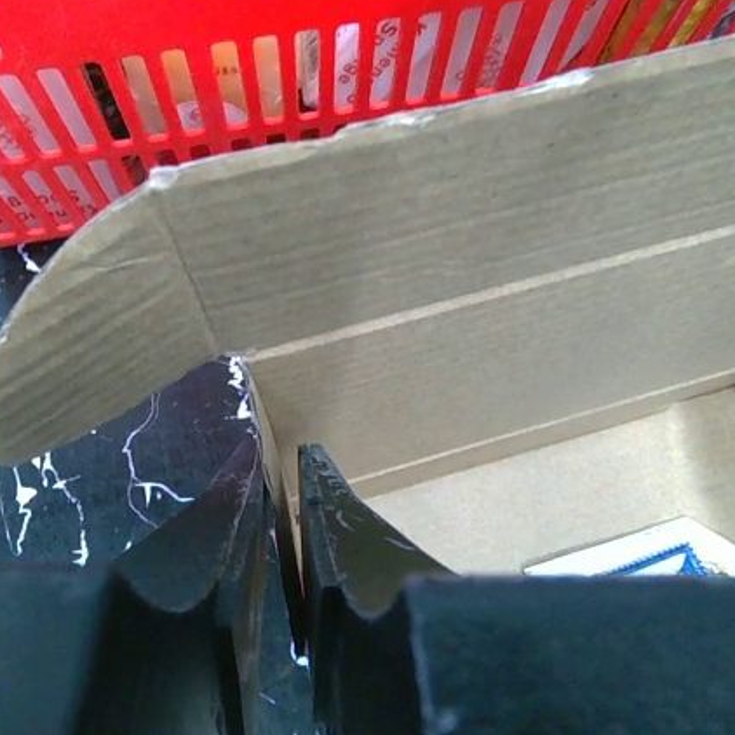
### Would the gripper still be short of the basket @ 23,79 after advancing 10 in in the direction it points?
nope

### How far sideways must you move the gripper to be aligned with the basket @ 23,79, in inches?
left 3.7 in

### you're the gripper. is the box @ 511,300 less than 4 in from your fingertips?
yep

